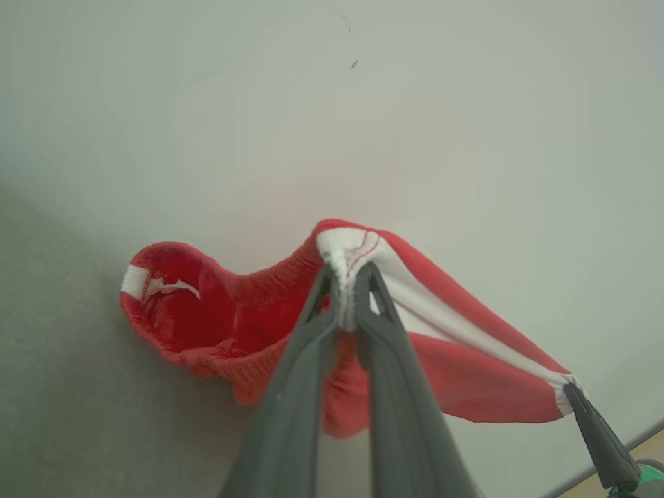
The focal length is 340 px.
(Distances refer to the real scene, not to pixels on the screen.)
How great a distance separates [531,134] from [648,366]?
0.728 m

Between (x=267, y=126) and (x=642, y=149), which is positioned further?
(x=642, y=149)

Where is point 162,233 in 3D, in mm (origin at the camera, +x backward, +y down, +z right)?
(-388, -18, -193)

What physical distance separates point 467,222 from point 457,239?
2.8 cm

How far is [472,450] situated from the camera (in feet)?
2.380

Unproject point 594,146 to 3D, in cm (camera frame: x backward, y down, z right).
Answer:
(-47.7, -15.1, 38.7)

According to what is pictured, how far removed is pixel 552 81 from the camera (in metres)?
0.422

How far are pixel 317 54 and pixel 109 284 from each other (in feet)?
0.951

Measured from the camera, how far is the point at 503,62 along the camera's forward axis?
39.9 cm

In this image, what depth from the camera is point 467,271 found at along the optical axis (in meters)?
0.520

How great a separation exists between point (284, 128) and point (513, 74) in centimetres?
29.0

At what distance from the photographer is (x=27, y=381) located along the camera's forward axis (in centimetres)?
14.4

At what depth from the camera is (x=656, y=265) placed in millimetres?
623

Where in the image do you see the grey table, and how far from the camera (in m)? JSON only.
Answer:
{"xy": [4, 360], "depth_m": 0.143}

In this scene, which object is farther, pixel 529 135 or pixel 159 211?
pixel 529 135

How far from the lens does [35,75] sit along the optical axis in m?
0.303

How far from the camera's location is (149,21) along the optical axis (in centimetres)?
30.8

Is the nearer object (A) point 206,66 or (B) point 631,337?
(A) point 206,66
